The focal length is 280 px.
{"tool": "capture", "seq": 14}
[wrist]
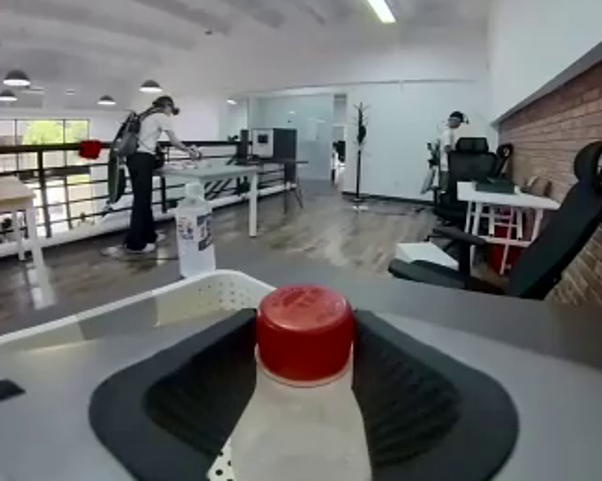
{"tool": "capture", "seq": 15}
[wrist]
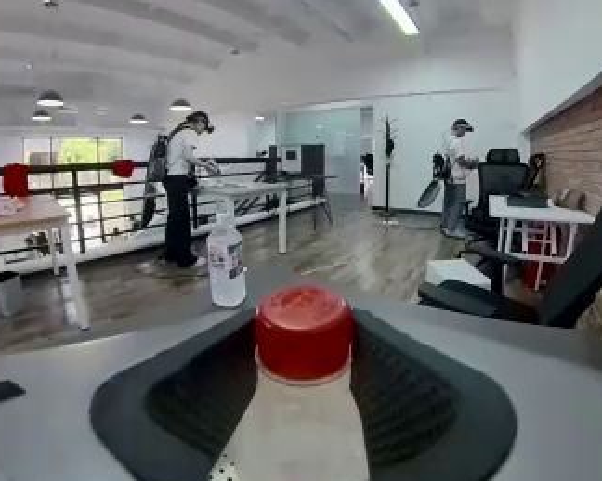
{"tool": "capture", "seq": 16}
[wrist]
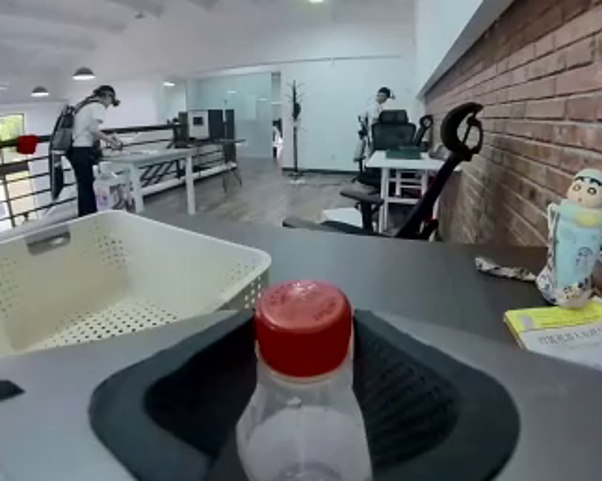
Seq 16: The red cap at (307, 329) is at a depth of 0.1 m.
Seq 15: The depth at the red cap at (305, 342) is 0.1 m.
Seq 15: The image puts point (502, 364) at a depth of 0.4 m.
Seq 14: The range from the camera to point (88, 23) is 3.3 m.
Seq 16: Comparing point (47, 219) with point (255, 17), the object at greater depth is point (255, 17).
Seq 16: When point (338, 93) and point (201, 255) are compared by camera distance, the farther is point (338, 93).
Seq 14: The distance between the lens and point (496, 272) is 2.1 m.
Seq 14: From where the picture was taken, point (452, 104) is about 3.8 m away.
